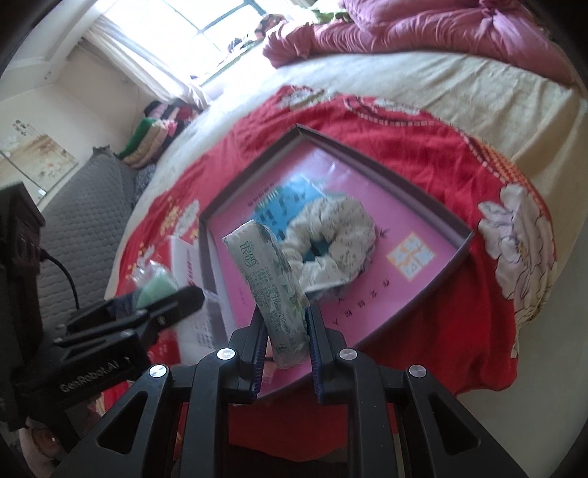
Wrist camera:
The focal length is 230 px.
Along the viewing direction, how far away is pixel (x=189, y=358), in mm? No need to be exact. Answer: 164 millimetres
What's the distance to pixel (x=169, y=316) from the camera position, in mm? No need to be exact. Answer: 118 millimetres
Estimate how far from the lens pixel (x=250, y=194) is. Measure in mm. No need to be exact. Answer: 347 millimetres
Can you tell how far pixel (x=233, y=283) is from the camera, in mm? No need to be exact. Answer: 275 millimetres
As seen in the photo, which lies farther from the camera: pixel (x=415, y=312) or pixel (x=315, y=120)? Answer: pixel (x=315, y=120)
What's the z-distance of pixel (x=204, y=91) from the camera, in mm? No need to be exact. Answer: 2130 millimetres
